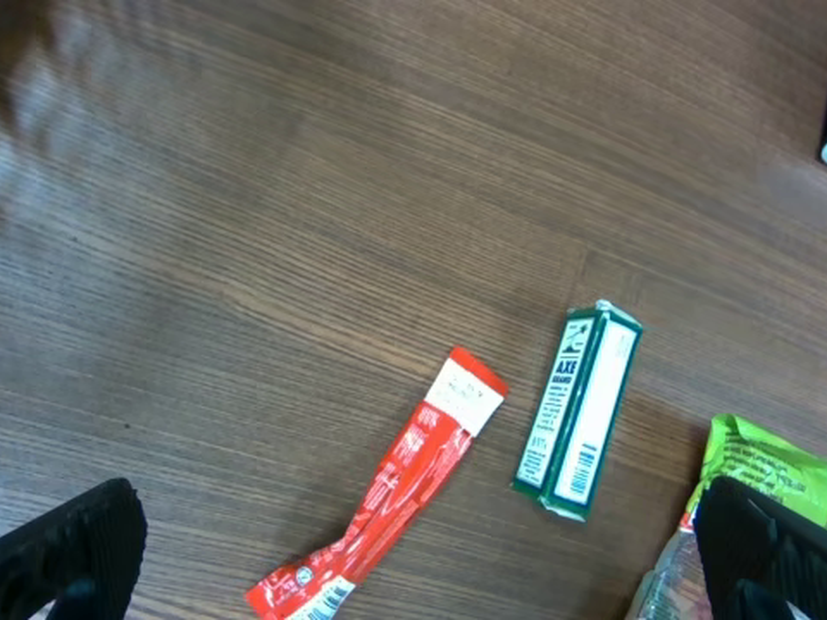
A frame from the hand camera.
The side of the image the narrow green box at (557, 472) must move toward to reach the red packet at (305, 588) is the left.
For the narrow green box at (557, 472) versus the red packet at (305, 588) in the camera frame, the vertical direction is up.
